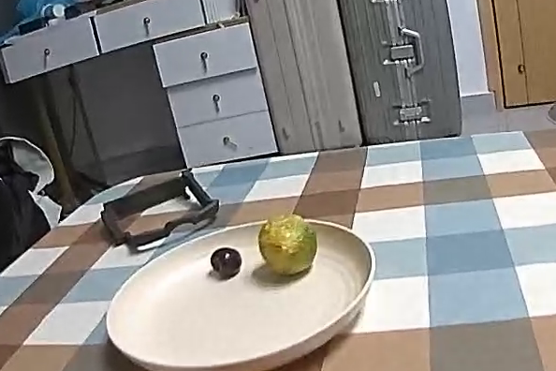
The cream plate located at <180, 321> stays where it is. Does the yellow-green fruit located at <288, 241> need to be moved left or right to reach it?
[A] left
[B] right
[A] left

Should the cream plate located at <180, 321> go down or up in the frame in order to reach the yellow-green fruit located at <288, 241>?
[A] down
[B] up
[B] up

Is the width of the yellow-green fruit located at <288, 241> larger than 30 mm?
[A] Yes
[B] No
[A] Yes

